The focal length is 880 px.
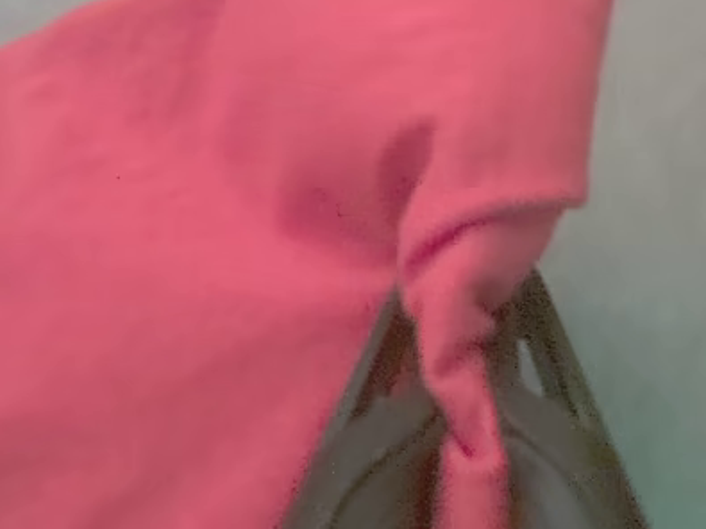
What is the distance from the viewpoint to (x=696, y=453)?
5.79 inches

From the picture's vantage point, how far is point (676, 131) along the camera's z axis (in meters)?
0.192

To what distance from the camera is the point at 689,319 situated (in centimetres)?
16.2

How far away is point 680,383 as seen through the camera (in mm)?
155
